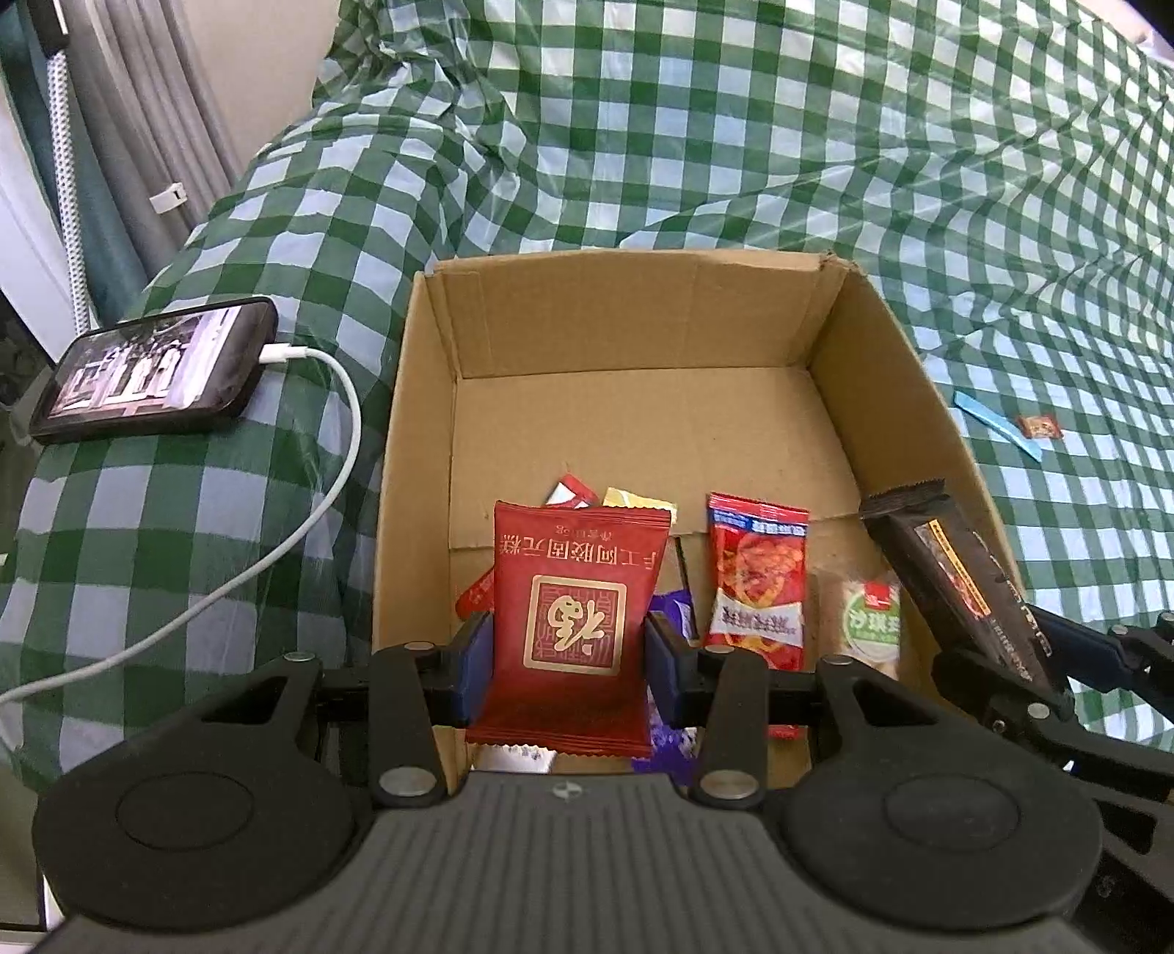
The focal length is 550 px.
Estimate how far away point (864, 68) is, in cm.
37.6
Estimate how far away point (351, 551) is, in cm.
27.5
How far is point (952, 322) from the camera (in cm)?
43.7
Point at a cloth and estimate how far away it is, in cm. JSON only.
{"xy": [984, 153], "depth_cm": 38.3}
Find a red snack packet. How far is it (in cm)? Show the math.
Position in the image: (577, 574)
Edge pixels: (557, 750), (578, 509)
Apparent size = sqrt((578 - 557)^2 + (750 - 509)^2) = 242 px
Physical size ≈ 7.0 cm
Depth = focal length * physical size / apparent size = 550 * 7.0 / 242 = 15.9 cm
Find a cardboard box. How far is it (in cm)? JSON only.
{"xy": [670, 376], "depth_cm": 37.9}
